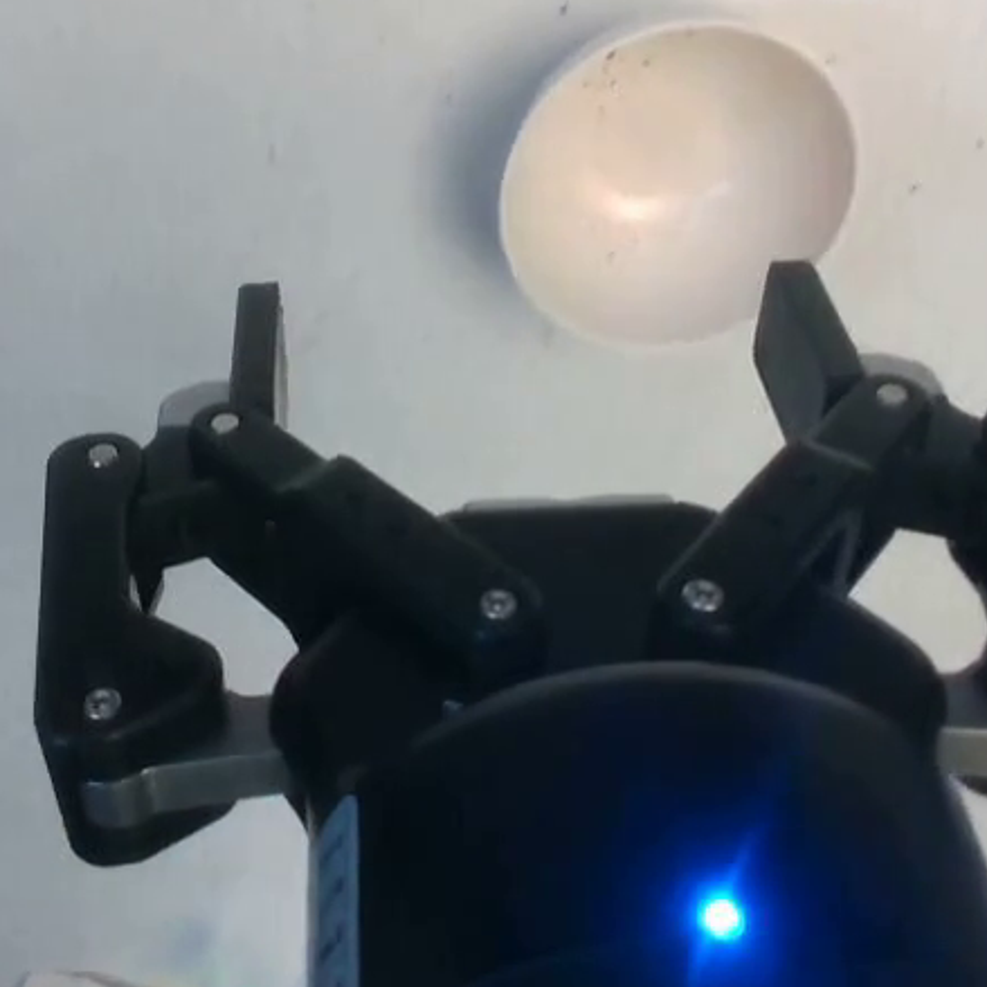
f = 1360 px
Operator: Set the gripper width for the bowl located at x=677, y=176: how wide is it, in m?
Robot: ~0.116 m
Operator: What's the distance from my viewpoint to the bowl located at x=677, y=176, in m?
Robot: ~0.502 m
